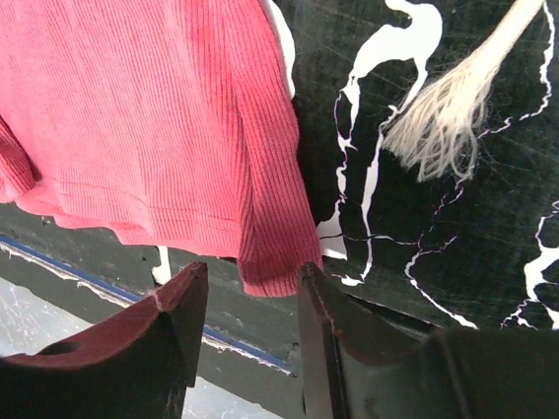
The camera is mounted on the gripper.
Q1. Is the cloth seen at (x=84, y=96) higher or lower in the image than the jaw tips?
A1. Higher.

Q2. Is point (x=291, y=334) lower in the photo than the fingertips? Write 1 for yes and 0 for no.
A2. 1.

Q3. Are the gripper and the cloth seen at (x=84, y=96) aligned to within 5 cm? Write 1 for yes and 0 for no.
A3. 0

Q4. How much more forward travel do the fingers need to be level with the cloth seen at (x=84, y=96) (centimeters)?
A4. About 6.8 cm.

